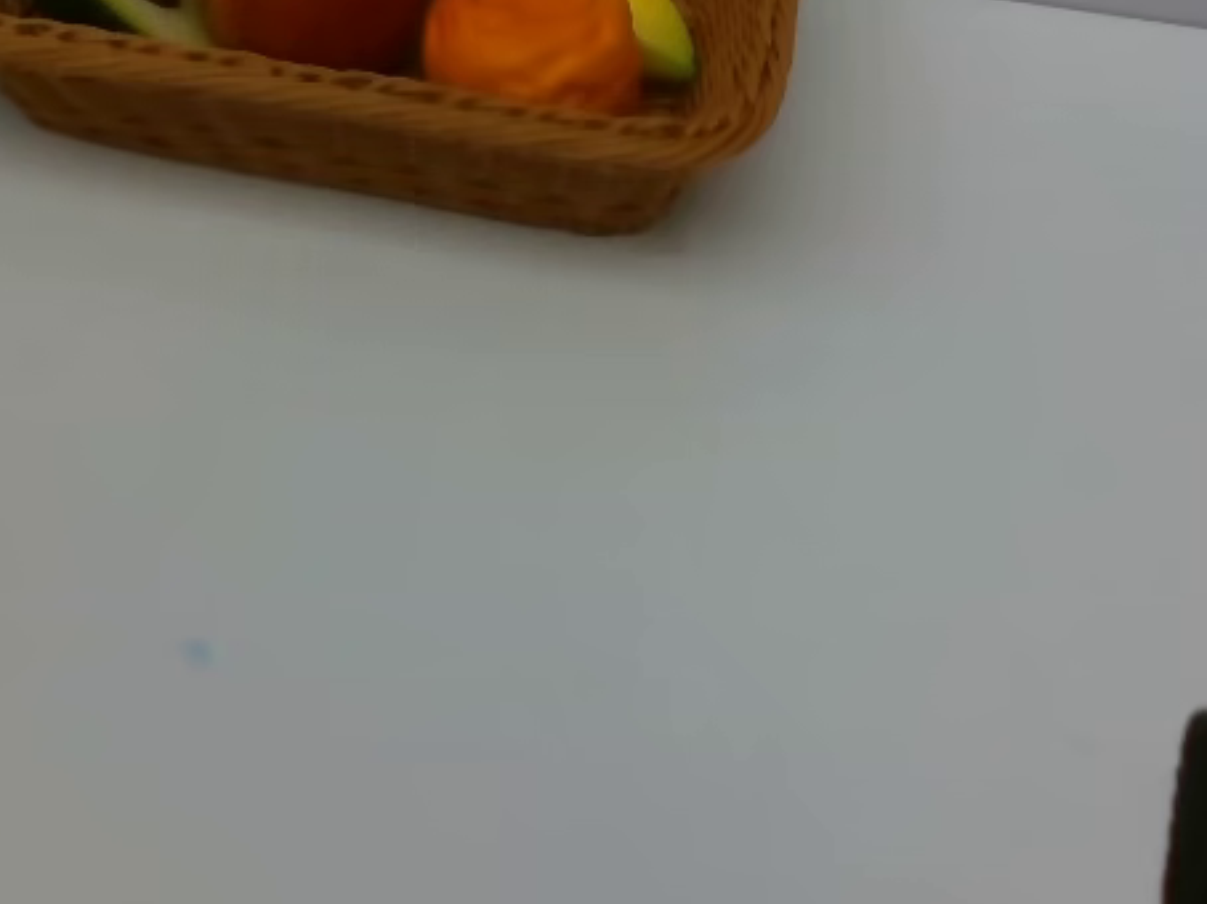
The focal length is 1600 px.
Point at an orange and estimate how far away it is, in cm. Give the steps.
Location: (527, 27)
Endpoints: (431, 12), (636, 44)
Size in pixels = sqrt((636 - 431)**2 + (44 - 12)**2) = 207 px
Real size ~ 6.9 cm
Distance from the camera = focal length * real size / size in pixels = 1600 * 6.9 / 207 = 53.3 cm
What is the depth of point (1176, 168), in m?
0.60
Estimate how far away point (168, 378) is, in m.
0.51
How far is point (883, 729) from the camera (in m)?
0.43
